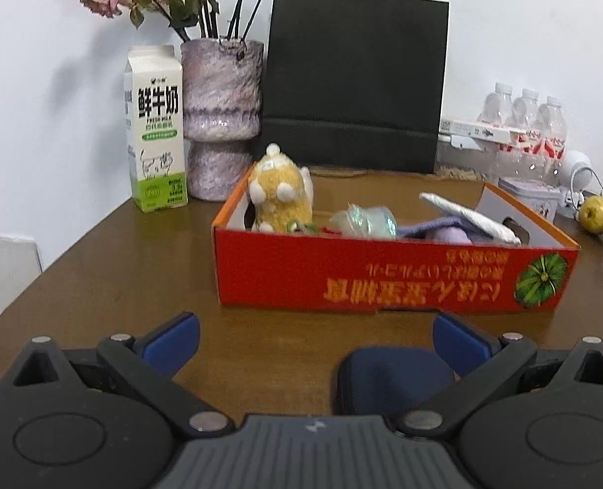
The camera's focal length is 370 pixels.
From the viewpoint of this shot, is pixel (355, 58) under 100 centimetres away?

Yep

Could you estimate how far pixel (239, 369) is from the camera? No need to be exact.

23 centimetres

Pixel (559, 218) vs pixel (315, 376), which is nearer the lens?

Pixel (315, 376)

What's the spatial distance between pixel (559, 218) and pixel (315, 376)? No need to be exact.

58 centimetres

In this picture, how far from the camera is pixel (140, 296)? No need to be exact.

30 centimetres

How much more distant from the viewpoint is pixel (519, 152) than pixel (135, 395)? No need to be exact.

48 centimetres

What is the Euclidean distance between pixel (239, 369) and pixel (140, 296)? No need to be exact.

13 centimetres

How far apart are pixel (135, 395) and pixel (355, 58) in real space, point to point? No need to be exact.

49 centimetres

